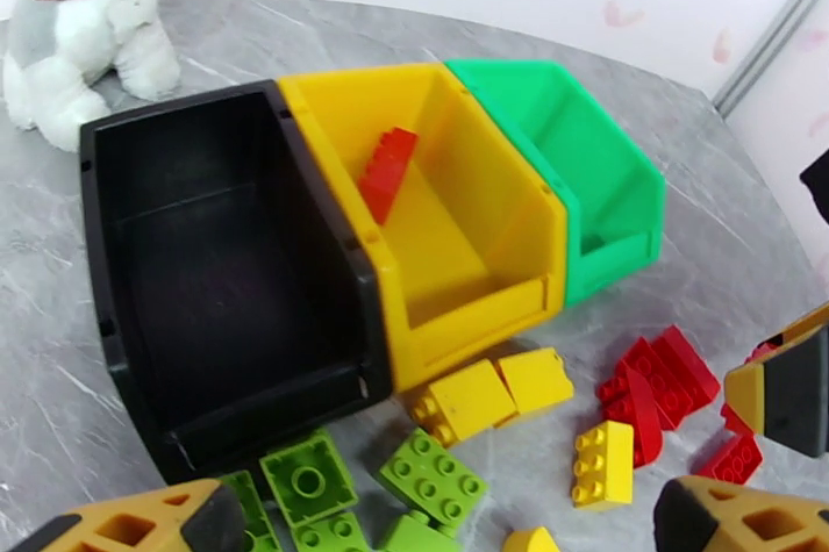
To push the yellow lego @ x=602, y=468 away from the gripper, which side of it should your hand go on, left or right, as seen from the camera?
Left.
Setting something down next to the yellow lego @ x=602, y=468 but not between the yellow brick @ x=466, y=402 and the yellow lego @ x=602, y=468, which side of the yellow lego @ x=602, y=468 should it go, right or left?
Right.
